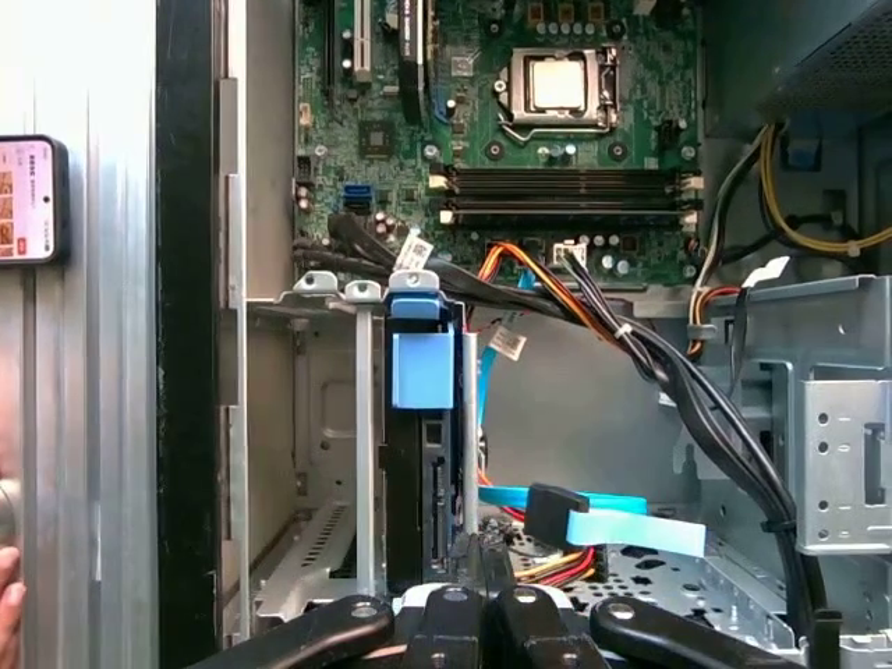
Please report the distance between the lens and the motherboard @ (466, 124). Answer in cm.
33.0 cm
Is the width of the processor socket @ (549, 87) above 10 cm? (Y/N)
N
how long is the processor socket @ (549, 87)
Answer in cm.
7.4 cm
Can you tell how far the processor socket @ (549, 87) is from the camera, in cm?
32.6 cm
